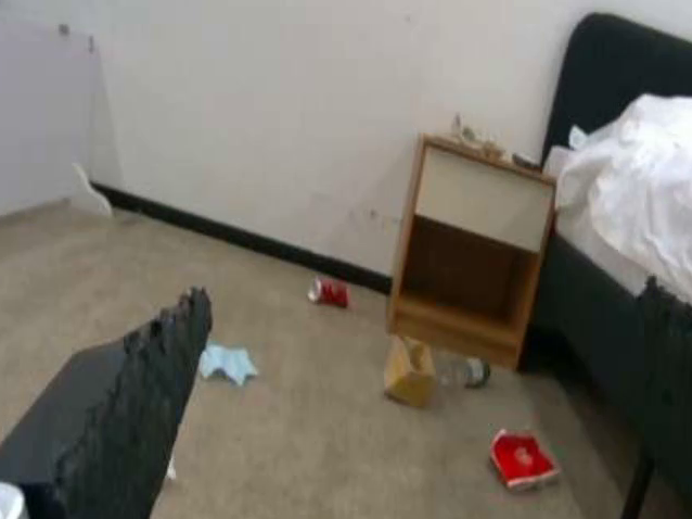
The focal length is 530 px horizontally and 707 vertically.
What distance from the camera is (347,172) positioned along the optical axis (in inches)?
70.24

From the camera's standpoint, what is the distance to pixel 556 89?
1.66 m

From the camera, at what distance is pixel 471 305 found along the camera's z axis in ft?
5.50

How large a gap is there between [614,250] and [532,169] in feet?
1.59

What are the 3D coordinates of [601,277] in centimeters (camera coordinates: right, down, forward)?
(54.9, 2.8, 108.6)

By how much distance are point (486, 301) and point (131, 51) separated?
1.31m

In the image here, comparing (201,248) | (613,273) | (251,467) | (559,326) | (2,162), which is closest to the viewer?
(251,467)

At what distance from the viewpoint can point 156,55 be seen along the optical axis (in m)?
1.79

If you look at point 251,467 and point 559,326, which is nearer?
point 251,467

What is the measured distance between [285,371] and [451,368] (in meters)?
0.47

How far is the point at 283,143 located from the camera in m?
1.79

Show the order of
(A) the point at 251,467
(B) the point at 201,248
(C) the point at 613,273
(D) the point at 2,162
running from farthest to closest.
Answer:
1. (B) the point at 201,248
2. (D) the point at 2,162
3. (C) the point at 613,273
4. (A) the point at 251,467

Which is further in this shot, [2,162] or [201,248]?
[201,248]

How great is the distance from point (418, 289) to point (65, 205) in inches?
44.82

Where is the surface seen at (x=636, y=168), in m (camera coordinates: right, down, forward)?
(0.588, -0.138, 1.030)

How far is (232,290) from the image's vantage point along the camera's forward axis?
4.888 feet

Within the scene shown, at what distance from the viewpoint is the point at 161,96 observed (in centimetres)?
180.9

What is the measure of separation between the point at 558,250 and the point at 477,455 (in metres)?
0.55

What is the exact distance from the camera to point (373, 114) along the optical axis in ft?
5.75

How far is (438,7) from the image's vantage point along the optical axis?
1.68 metres

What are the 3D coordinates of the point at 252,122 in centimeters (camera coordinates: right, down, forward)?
(-30.4, -33.7, 179.3)

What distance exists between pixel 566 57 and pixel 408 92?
50.4 cm
